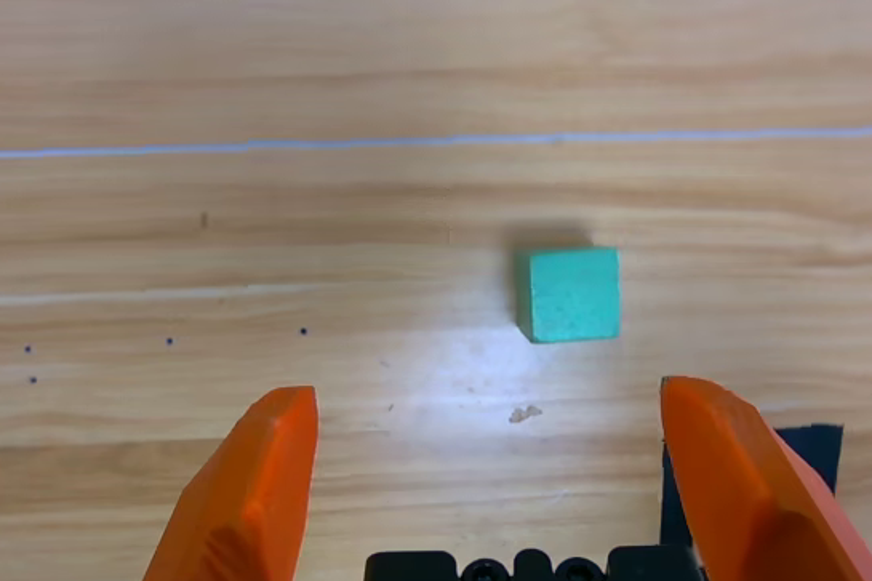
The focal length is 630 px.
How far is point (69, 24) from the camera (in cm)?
27.8
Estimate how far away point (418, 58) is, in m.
0.290
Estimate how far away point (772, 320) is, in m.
0.331
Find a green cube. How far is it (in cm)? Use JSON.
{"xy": [568, 293], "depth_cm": 27.9}
